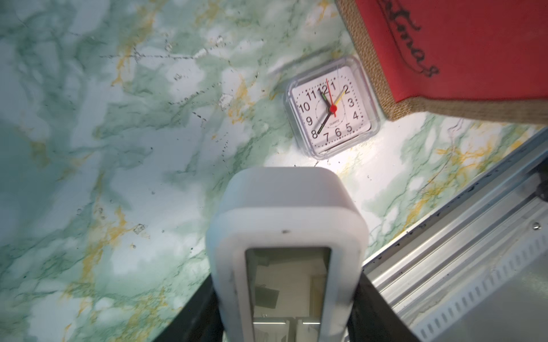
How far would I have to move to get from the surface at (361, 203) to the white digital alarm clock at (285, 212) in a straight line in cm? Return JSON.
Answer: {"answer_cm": 15.2}
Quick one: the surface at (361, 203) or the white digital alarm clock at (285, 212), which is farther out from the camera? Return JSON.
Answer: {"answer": "surface at (361, 203)"}
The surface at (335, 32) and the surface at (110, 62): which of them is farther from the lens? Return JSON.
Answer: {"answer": "surface at (335, 32)"}
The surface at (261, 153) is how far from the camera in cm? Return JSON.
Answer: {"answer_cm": 16.3}
